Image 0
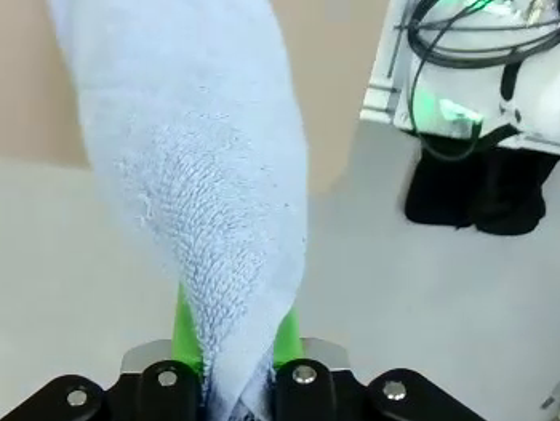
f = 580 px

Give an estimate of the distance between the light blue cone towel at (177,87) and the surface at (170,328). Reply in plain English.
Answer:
Looks like 168.4 cm.
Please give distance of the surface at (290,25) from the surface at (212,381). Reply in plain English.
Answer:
46.7 cm or so.
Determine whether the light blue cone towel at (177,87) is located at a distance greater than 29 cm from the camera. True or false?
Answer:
false
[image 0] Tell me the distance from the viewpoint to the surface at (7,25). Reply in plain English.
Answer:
Looks like 46.3 cm.
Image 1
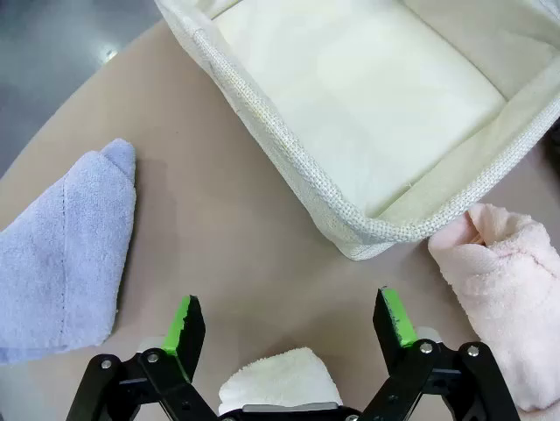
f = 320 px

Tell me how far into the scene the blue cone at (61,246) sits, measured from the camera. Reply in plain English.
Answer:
19.4 cm, roughly.
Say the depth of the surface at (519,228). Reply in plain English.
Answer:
Looks like 16.5 cm.
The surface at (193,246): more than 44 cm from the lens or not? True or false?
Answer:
false
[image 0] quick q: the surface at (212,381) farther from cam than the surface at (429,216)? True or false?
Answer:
false
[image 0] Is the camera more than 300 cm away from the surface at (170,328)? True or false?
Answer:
false
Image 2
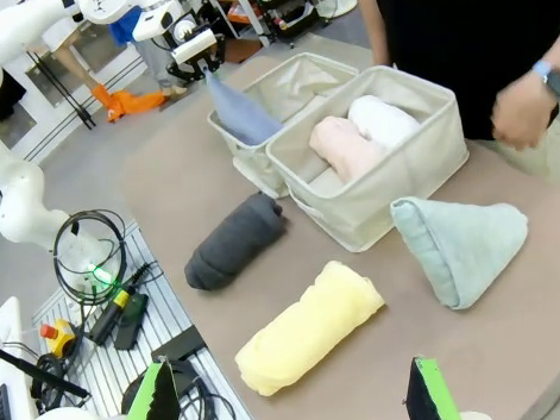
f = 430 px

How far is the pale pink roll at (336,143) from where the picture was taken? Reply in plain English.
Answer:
I'd estimate 75.7 cm.
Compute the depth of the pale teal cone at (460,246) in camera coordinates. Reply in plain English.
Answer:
About 49.1 cm.
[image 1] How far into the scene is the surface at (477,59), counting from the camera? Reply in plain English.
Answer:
Roughly 22.2 cm from the viewpoint.
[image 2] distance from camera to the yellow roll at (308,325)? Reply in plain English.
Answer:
57.1 cm, roughly.
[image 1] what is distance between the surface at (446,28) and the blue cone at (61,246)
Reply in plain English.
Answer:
About 36.9 cm, straight-line.
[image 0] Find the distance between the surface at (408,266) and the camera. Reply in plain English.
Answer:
It's roughly 191.2 cm from the lens.
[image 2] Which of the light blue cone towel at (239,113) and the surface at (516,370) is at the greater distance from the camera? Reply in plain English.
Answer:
The light blue cone towel at (239,113) sits farther back.
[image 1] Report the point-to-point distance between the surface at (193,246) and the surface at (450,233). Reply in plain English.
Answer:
My estimate is 21.1 cm.
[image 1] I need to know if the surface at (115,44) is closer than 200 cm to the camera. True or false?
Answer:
true
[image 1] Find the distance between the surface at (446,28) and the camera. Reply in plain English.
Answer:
About 22.6 cm.
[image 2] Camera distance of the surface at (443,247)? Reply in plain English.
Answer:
Roughly 48.1 cm.
